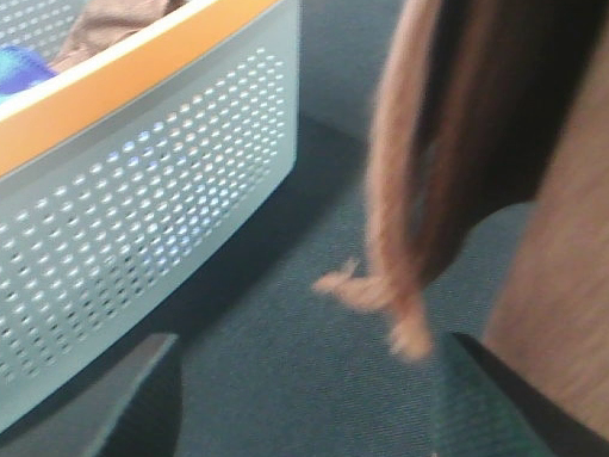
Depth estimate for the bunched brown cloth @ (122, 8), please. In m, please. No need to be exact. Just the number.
0.51
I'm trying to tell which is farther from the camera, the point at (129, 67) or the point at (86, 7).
point at (86, 7)
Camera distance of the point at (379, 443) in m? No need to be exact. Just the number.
0.34
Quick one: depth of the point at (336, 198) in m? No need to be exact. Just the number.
0.47
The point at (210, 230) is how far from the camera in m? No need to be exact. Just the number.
0.41
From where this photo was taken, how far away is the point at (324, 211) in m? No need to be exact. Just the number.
0.46
